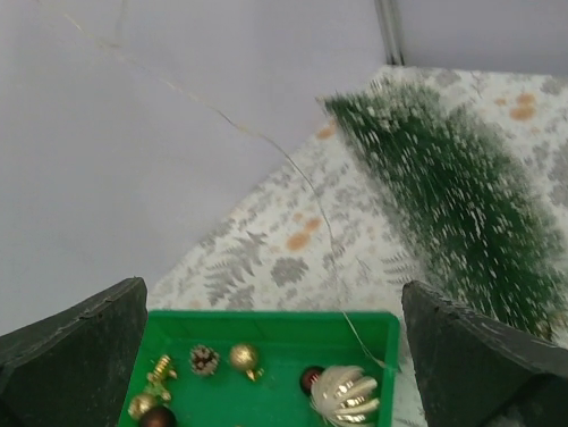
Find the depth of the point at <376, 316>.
Estimated at 0.496 metres.

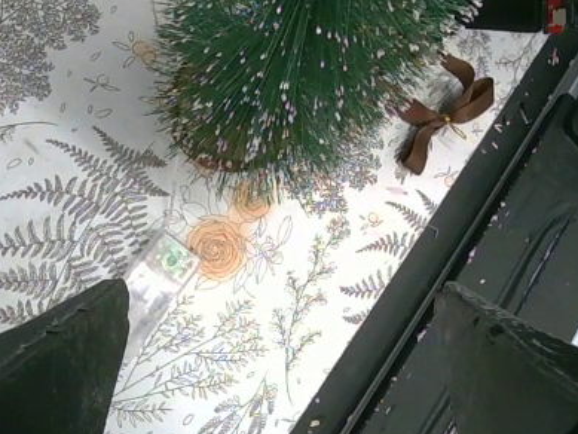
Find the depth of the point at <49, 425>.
Estimated at 0.102 metres.

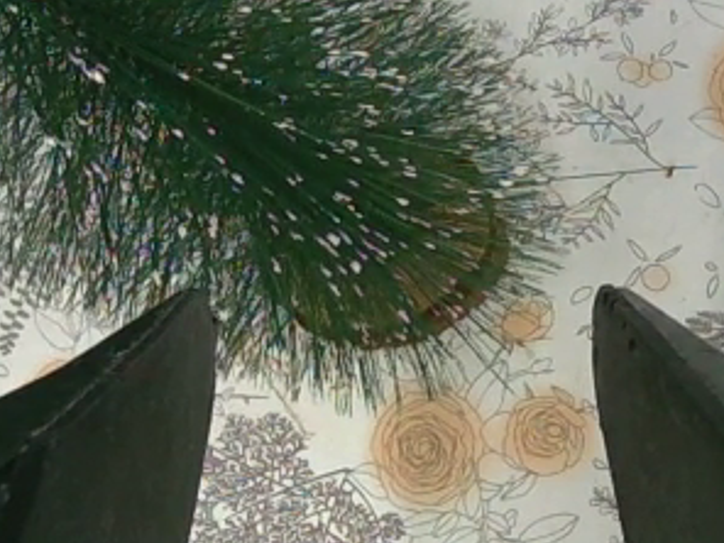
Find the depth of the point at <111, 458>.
Estimated at 0.102 metres.

